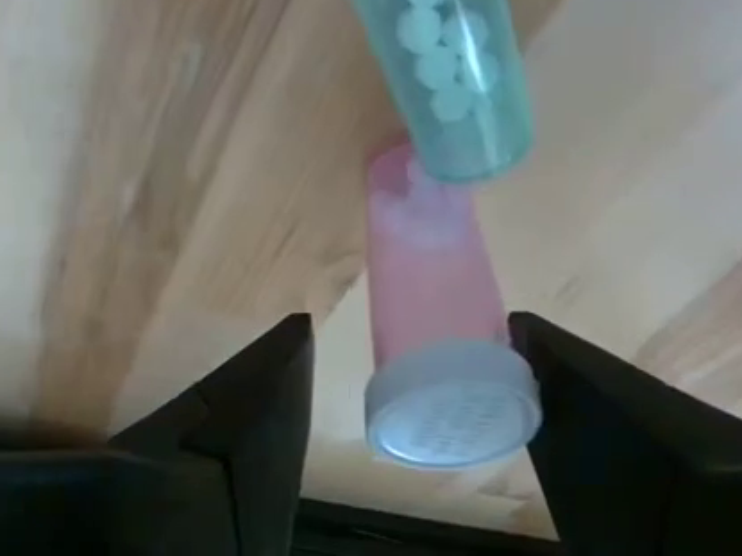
Along the gripper's own axes, the pink bottle seen at column 431, row 299 is offset from the fingertips by 0.2 centimetres to the right, 1.5 centimetres up and 1.2 centimetres back.
Aligning the fingers with the teal bottle seen at column 426, row 36, as seen in the wrist camera, takes a vertical move of 5.4 centimetres up.
